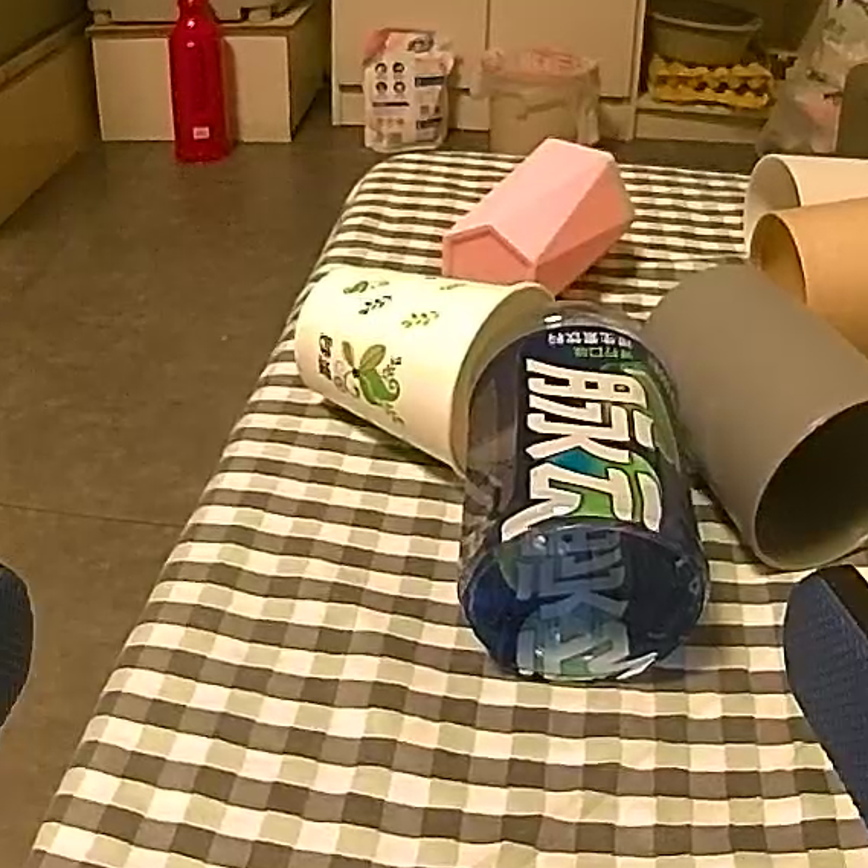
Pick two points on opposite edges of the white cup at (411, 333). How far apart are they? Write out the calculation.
Actual span ≈ 5.6 cm
Endpoints: (365, 418), (442, 278)
Apparent span = √((442 − 365)² + (418 − 278)²) = 160 px
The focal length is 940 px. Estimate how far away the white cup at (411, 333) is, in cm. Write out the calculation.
Depth = focal length × actual span ÷ apparent span = 940 × 5.6 ÷ 160 = 32.9 cm
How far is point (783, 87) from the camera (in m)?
2.075
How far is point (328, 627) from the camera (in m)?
0.268
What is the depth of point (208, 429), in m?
1.186
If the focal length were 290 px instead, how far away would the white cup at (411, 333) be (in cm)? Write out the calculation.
Depth = focal length × actual span ÷ apparent span = 290 × 5.6 ÷ 160 = 10.2 cm
